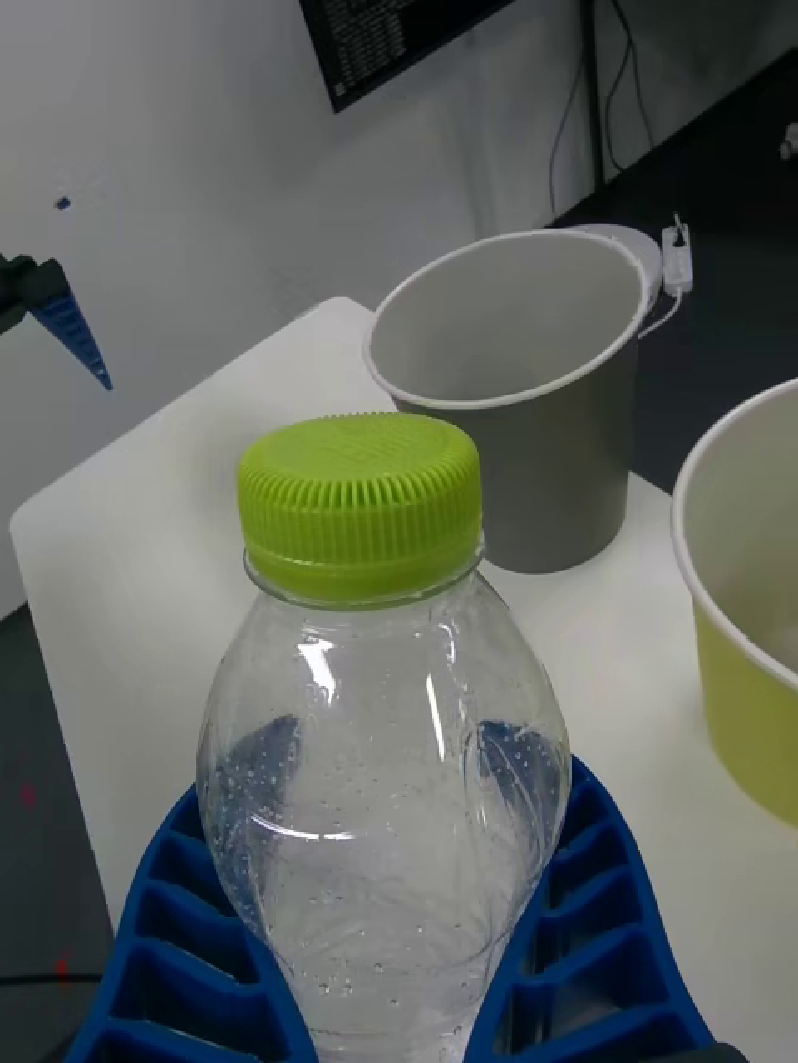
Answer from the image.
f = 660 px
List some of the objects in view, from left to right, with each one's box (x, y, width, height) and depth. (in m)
black monitor: [301, 0, 211, 111], 1.340 m
gray bucket: [364, 231, 283, 342], 0.592 m
white power adapter: [662, 214, 31, 83], 2.008 m
yellow bucket: [673, 380, 125, 444], 0.367 m

